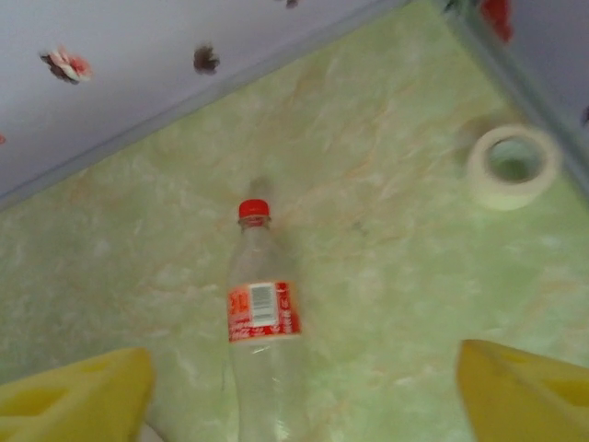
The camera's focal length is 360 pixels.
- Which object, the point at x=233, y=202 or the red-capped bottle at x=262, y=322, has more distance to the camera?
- The point at x=233, y=202 lies farther out.
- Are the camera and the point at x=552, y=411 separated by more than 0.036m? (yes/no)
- yes
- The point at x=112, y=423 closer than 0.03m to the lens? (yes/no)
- no
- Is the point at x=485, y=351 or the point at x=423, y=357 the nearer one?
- That would be the point at x=485, y=351.
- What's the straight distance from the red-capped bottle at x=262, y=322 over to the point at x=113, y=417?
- ~0.208m
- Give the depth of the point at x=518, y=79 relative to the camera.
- Looks like 0.385m.
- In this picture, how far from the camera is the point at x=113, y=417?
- Approximately 0.076m.
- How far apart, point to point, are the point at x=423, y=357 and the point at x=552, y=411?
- About 0.268m.
